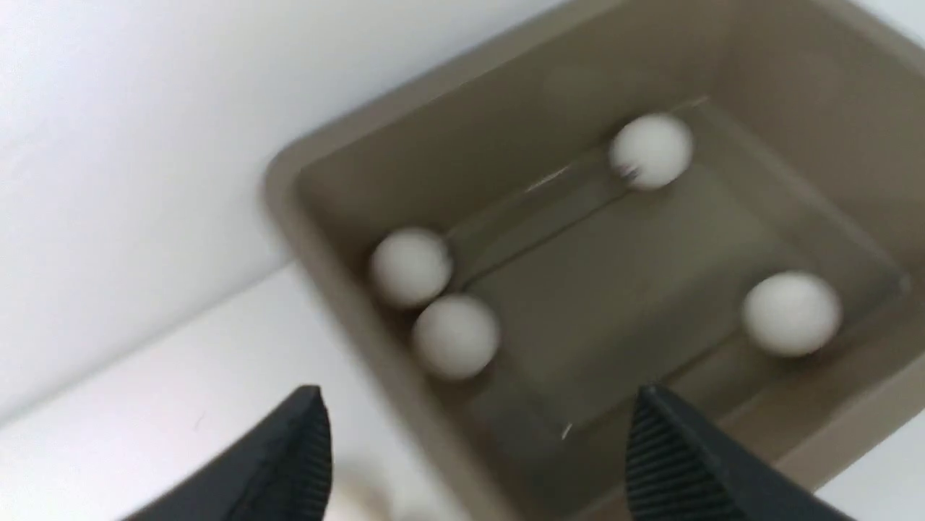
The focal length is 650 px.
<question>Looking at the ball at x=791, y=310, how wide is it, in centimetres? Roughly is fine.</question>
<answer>Maybe 5 cm.</answer>
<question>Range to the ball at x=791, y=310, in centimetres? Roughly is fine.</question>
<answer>31 cm, roughly.</answer>
